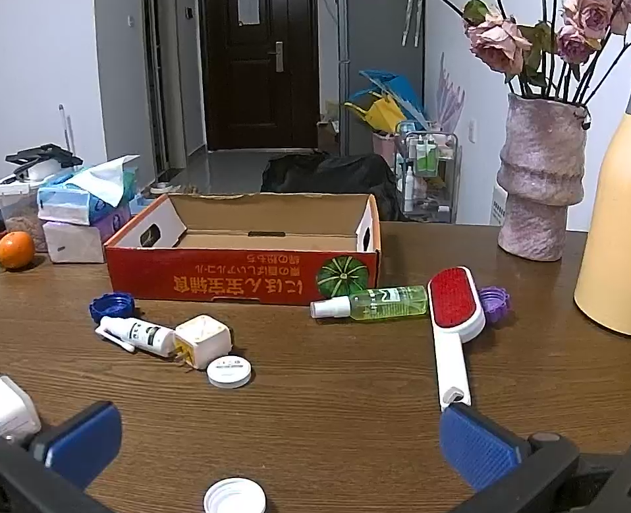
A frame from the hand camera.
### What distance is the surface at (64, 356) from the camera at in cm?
Depth: 46.7 centimetres.

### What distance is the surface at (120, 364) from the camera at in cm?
Depth: 46.1 centimetres.

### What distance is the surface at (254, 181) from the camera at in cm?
Depth: 383.0 centimetres.

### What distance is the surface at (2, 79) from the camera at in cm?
Depth: 255.6 centimetres.

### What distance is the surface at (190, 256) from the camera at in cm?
Depth: 55.2 centimetres.

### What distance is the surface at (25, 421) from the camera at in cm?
Depth: 34.0 centimetres.

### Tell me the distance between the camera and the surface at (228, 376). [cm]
It's about 43.4 centimetres away.

